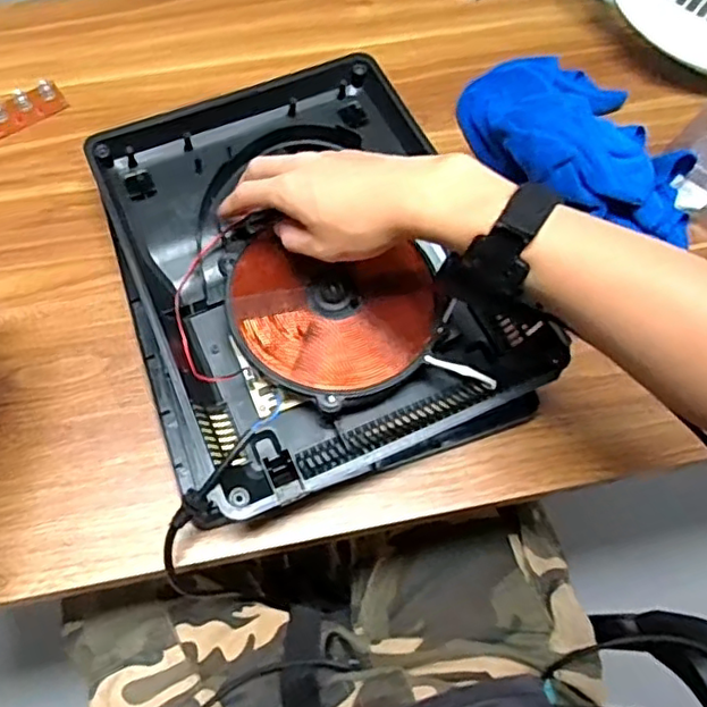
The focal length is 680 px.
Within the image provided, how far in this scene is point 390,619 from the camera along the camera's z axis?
0.68 m

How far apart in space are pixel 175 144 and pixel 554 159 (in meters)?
0.32

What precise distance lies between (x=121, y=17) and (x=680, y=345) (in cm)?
61.6

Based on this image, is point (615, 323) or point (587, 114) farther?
point (587, 114)

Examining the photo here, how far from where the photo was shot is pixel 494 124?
597mm

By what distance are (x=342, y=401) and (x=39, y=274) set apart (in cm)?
28.3

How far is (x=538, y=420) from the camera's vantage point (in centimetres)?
54.2

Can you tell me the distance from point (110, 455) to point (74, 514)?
0.05m

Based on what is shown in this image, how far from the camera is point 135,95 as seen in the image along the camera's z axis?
0.62 m

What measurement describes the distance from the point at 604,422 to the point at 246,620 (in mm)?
361

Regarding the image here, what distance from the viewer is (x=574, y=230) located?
388 millimetres

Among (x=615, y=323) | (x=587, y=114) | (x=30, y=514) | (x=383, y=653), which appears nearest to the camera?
(x=615, y=323)

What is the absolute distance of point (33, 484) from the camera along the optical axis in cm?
48.4

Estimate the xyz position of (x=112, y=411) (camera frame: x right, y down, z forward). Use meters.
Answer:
(-0.184, 0.044, 0.509)

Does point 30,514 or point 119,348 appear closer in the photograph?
point 30,514

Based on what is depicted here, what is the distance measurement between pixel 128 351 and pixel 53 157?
213 mm

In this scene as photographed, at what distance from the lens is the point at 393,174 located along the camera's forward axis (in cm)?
41.8

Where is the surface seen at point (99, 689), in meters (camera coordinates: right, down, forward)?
(-0.219, 0.287, 0.585)

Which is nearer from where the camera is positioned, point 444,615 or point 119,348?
point 119,348

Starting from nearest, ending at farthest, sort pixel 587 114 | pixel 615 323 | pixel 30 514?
pixel 615 323, pixel 30 514, pixel 587 114

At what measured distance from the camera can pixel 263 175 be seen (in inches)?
18.37

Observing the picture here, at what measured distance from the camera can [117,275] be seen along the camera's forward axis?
1.802 feet

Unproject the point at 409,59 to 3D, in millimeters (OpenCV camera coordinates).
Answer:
(56, -300, 685)
